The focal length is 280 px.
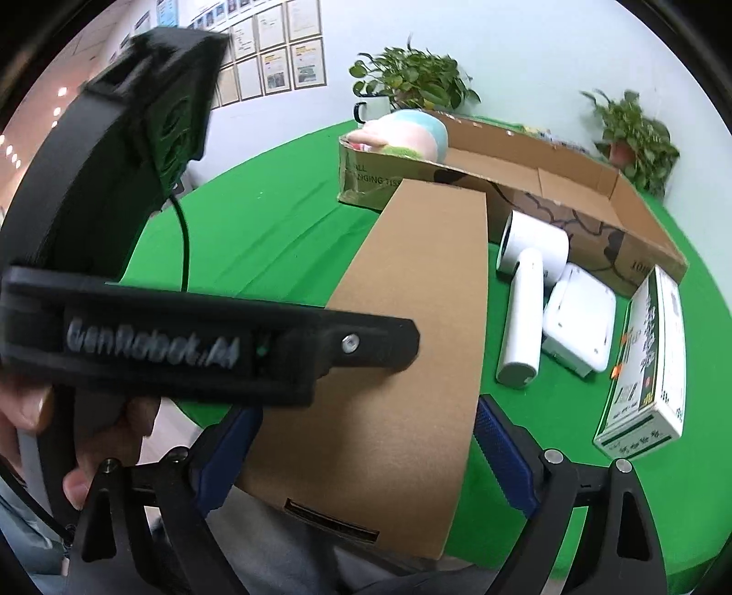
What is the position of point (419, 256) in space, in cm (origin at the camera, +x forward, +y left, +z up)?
(16.1, -3.2, 3.6)

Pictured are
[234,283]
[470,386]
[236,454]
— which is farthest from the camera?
[234,283]

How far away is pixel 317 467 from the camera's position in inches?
3.49

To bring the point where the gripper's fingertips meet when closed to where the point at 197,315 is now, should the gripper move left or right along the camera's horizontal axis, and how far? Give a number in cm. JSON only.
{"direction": "left", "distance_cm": 3.5}

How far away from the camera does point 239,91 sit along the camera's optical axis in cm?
125.6

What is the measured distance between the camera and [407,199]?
213mm

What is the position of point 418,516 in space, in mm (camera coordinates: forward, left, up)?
(76, -18, -66)

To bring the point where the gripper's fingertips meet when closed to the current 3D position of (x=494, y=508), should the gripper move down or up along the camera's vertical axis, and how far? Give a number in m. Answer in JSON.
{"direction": "down", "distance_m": 0.065}

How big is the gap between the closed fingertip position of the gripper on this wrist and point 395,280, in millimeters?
62

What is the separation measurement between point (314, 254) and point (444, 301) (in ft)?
0.514

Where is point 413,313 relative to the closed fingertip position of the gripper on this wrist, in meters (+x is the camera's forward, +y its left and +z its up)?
(0.003, -0.022, 0.039)

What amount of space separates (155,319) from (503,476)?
0.350 ft

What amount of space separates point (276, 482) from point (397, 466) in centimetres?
4.4

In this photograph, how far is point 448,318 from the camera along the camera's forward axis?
130 mm

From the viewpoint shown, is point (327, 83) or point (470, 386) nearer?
point (470, 386)

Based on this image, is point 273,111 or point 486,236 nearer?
point 486,236

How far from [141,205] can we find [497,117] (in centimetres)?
128.8

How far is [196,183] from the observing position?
7.010ft

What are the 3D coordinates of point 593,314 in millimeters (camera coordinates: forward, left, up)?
(174, -186, 3)

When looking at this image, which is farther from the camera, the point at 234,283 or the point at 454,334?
the point at 234,283

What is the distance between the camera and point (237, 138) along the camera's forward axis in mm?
1561

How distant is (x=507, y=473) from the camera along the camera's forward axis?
0.237 feet

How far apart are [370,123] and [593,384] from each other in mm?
350

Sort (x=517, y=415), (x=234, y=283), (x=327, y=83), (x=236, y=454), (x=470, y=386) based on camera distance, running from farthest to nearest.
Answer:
1. (x=327, y=83)
2. (x=234, y=283)
3. (x=517, y=415)
4. (x=470, y=386)
5. (x=236, y=454)

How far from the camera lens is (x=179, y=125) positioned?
0.070m

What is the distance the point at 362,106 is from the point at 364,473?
2.288 ft

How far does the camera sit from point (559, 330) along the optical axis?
0.541 ft
